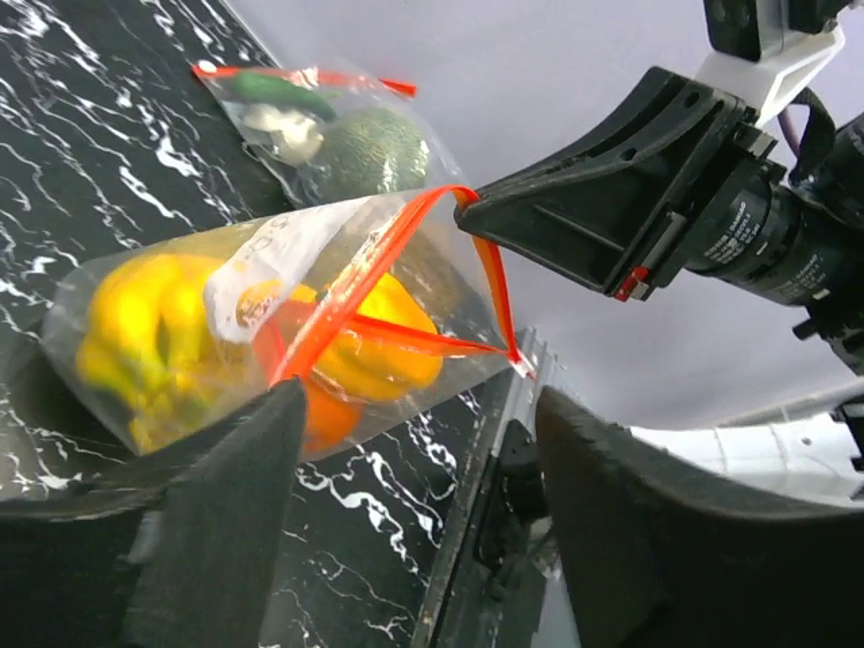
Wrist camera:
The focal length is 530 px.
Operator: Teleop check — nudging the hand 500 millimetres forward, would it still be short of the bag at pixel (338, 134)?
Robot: No.
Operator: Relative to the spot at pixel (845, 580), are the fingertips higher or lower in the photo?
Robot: In the photo, the fingertips appear higher than the spot at pixel (845, 580).
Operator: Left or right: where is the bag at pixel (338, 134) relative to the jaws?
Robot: Left for the bag at pixel (338, 134).
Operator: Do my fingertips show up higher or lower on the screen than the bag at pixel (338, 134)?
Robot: The fingertips are lower in the camera image.
